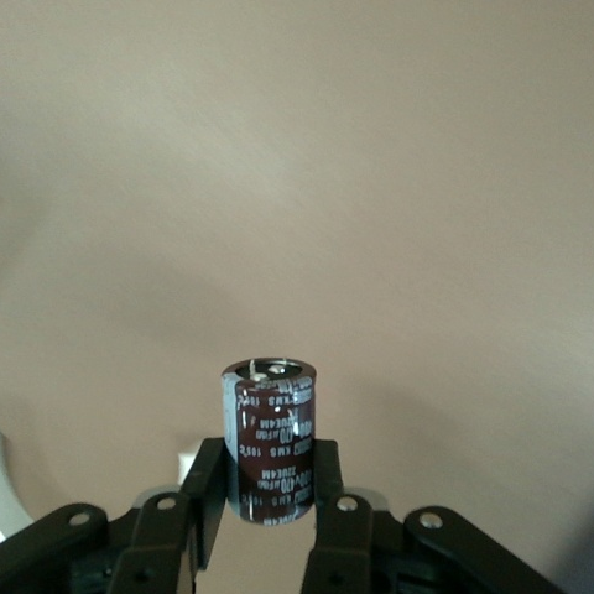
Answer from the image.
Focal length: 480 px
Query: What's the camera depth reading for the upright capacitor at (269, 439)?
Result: Around 143 mm.
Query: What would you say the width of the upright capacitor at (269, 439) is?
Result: Around 28 mm.
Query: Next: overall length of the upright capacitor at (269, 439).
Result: Around 52 mm.
